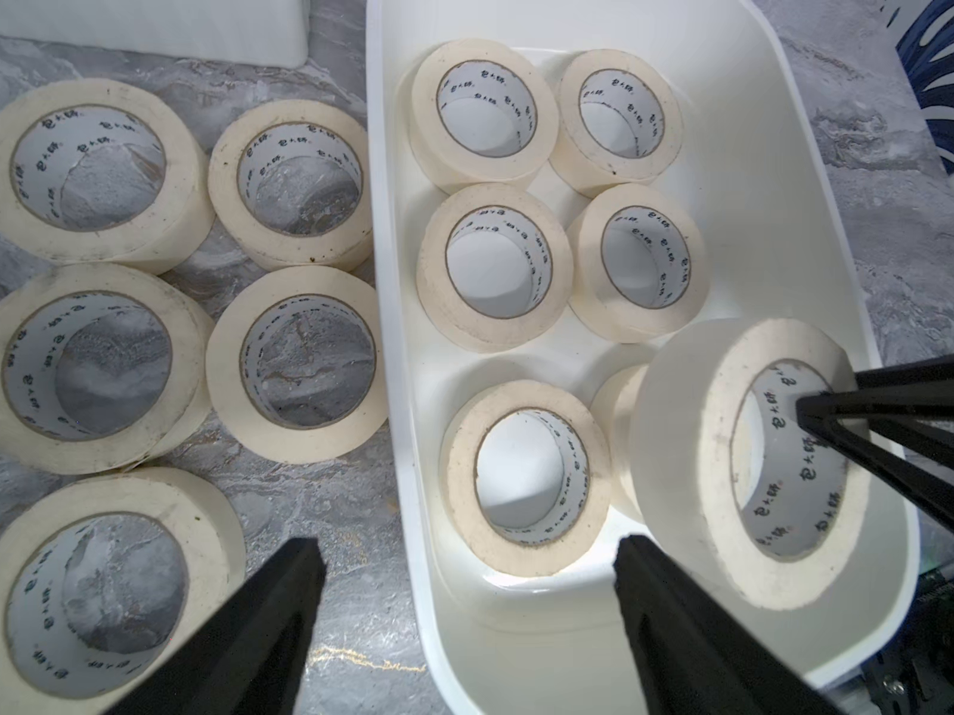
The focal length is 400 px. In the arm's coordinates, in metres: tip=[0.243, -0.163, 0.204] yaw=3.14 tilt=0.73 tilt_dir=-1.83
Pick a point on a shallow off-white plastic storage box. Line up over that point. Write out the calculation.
Shallow off-white plastic storage box: at (523, 642)
Spot straight below the gripper: (419, 497)
Gap right in the image: about 0.079 m
Gap up in the image: about -0.096 m
Image right, in the arm's axes = (cos(yaw), sin(yaw)) = (cos(3.14), sin(3.14)) = (-1.000, 0.002)
Image up, in the arm's axes = (-sin(yaw), cos(yaw)) = (-0.002, -1.000)
Move = gap right * image right + gap up * image up = 0.079 * (-1.000, 0.002) + (-0.096) * (-0.002, -1.000) = (-0.079, 0.096) m
Goal = tip + move = (0.243, -0.163) + (-0.079, 0.096) = (0.164, -0.067) m
Distance to move = sqrt((-0.079)^2 + 0.096^2) = 0.124 m
Lined up before moving (within 0.02 m)? 0.124 >= 0.02, so no
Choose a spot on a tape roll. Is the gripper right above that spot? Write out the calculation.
Tape roll: at (62, 120)
Spot straight below the gripper: (419, 497)
Gap right in the image: about -0.221 m
Gap up in the image: about 0.207 m
Image right, in the arm's axes = (cos(yaw), sin(yaw)) = (cos(3.14), sin(3.14)) = (-1.000, 0.002)
Image up, in the arm's axes = (-sin(yaw), cos(yaw)) = (-0.002, -1.000)
Move = gap right * image right + gap up * image up = -0.221 * (-1.000, 0.002) + 0.207 * (-0.002, -1.000) = (0.221, -0.207) m
Goal = tip + move = (0.243, -0.163) + (0.221, -0.207) = (0.464, -0.370) m
Distance to move = sqrt(0.221^2 + (-0.207)^2) = 0.303 m
Lined up (within 0.02 m)? 0.303 >= 0.02, so no
